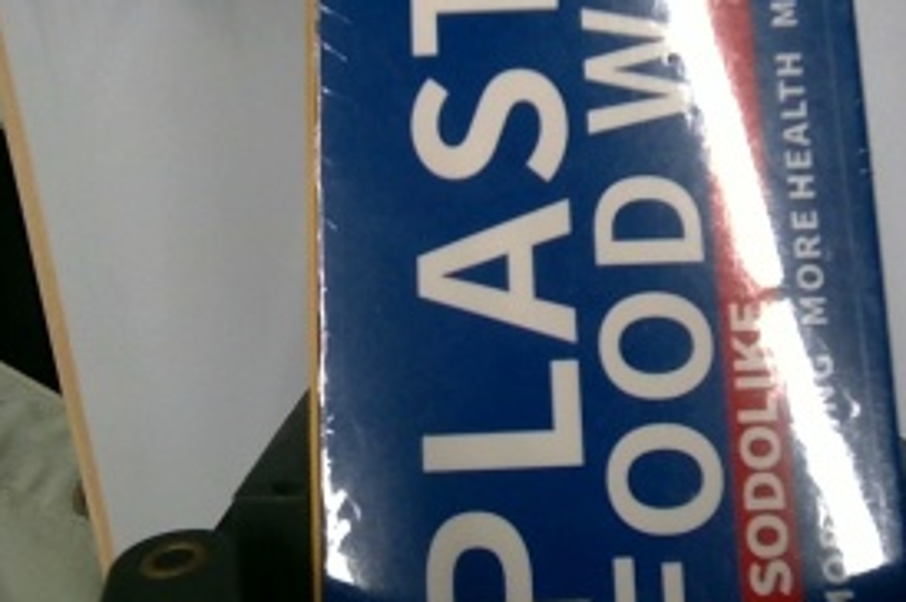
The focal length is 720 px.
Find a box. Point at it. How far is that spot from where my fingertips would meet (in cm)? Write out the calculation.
Where the fingertips would meet: at (558, 408), depth ≈ 11.2 cm
Box: at (596, 382), depth ≈ 7.0 cm
Forward = object depth - fingertip depth = 7.0 - 11.2 = -4.2 cm
Right of the fingertips ≈ 0.0 cm
Down from the fingertips ≈ -0.5 cm
Straight-line distance = √(forward² + right² + down²) = √((-4.2)² + 0.0² + (-0.5)²) = 4.2 cm
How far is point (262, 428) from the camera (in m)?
0.242
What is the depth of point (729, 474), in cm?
6.8
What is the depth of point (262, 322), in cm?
24.6
